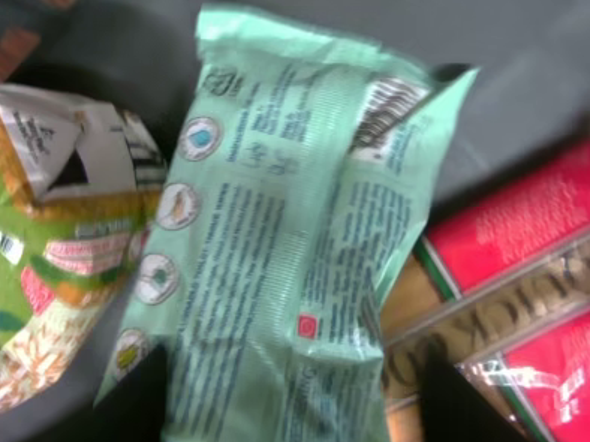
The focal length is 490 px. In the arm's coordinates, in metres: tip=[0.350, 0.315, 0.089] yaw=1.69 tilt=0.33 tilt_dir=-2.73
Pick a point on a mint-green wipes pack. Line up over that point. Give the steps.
Mint-green wipes pack: at (316, 137)
Spot straight below the gripper: (281, 361)
Offset right in the image ≈ 0.005 m
Offset up in the image ≈ 0.044 m
Image right, in the arm's axes = (cos(yaw), sin(yaw)) = (cos(1.69), sin(1.69)) = (-0.119, 0.993)
Image up, in the arm's axes = (-sin(yaw), cos(yaw)) = (-0.993, -0.119)
Move = offset right * image right + offset up * image up = 0.005 * (-0.119, 0.993) + 0.044 * (-0.993, -0.119) = (-0.044, 0.000) m
Goal = tip + move = (0.350, 0.315) + (-0.044, 0.000) = (0.306, 0.315) m
Distance to move = sqrt((-0.044)^2 + 0.000^2) = 0.044 m
Already lined up (within 0.02 m)? 0.044 >= 0.02, so no
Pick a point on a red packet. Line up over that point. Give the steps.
Red packet: at (589, 324)
Spot straight below the gripper: (281, 361)
Offset right in the image ≈ 0.075 m
Offset up in the image ≈ -0.003 m
Image right, in the arm's axes = (cos(yaw), sin(yaw)) = (cos(1.69), sin(1.69)) = (-0.119, 0.993)
Image up, in the arm's axes = (-sin(yaw), cos(yaw)) = (-0.993, -0.119)
Move = offset right * image right + offset up * image up = 0.075 * (-0.119, 0.993) + (-0.003) * (-0.993, -0.119) = (-0.006, 0.075) m
Goal = tip + move = (0.350, 0.315) + (-0.006, 0.075) = (0.344, 0.390) m
Distance to move = sqrt((-0.006)^2 + 0.075^2) = 0.075 m
Already lined up (within 0.02 m)? 0.075 >= 0.02, so no
